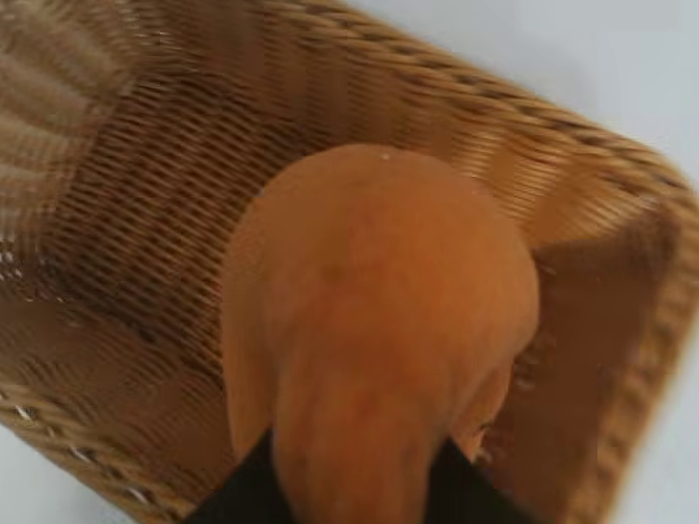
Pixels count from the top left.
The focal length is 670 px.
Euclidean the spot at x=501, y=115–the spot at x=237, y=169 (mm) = 142
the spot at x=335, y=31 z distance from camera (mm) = 239
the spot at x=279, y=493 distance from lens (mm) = 80
